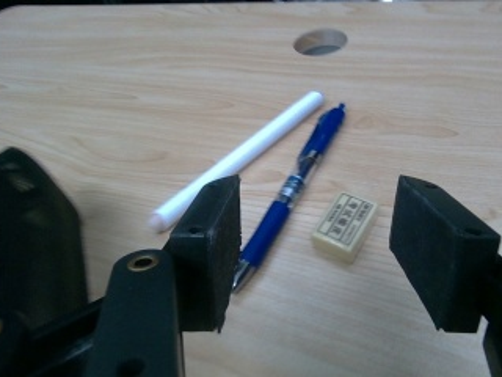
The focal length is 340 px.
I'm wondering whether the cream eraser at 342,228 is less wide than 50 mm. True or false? true
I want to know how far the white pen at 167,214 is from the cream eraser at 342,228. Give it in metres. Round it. 0.10 m
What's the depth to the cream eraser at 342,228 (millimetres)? 168 mm
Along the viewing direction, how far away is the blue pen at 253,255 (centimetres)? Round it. 17 cm
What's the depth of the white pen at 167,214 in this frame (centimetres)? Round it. 20 cm
